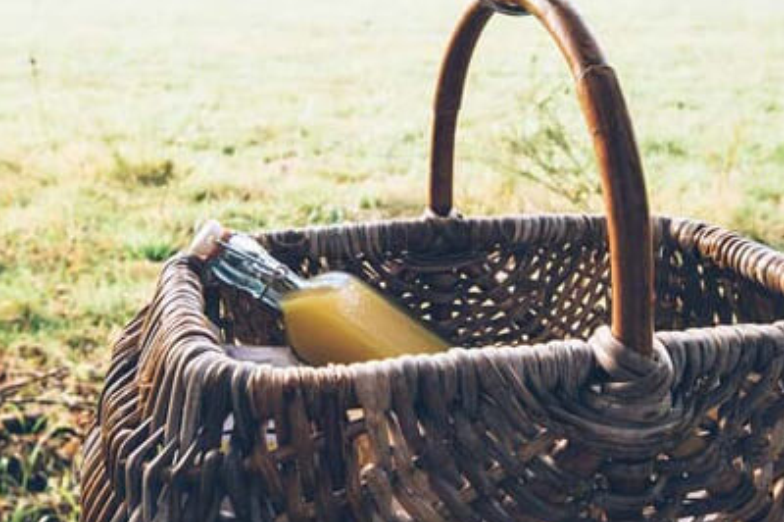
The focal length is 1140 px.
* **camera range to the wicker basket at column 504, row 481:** 20.1 inches.
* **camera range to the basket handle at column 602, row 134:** 21.0 inches.
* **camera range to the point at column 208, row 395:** 19.7 inches.
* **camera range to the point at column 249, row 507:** 19.9 inches.
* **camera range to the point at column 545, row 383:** 20.1 inches.
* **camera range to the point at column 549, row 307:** 36.1 inches.
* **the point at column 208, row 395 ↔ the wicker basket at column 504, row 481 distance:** 5.4 inches.
